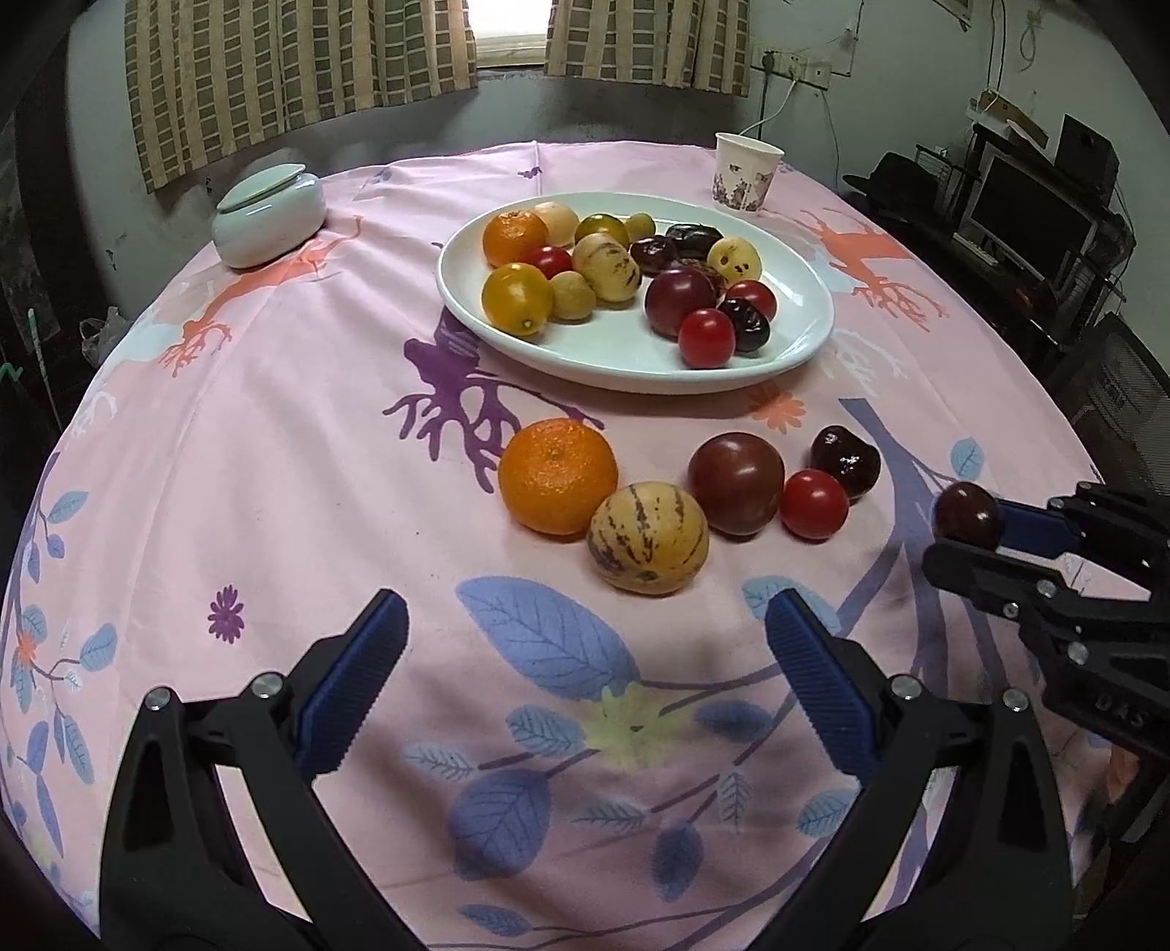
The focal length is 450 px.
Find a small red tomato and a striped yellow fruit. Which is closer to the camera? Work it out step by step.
Small red tomato: pixel (814, 506), depth ≈ 16.6 cm
Striped yellow fruit: pixel (648, 540), depth ≈ 13.8 cm
Comparison: 13.8 < 16.6
Closer: striped yellow fruit
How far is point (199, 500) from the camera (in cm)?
17.3
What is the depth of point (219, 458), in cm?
19.1
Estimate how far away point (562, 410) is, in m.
0.210
